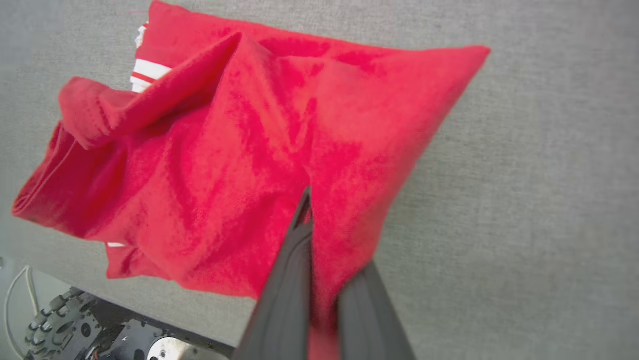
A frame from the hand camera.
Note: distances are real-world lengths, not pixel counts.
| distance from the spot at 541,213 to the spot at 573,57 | 9.3 cm |
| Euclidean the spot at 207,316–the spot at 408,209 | 15.3 cm |
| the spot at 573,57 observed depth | 13.2 cm |
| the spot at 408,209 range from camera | 14.1 cm |
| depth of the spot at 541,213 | 12.9 cm |
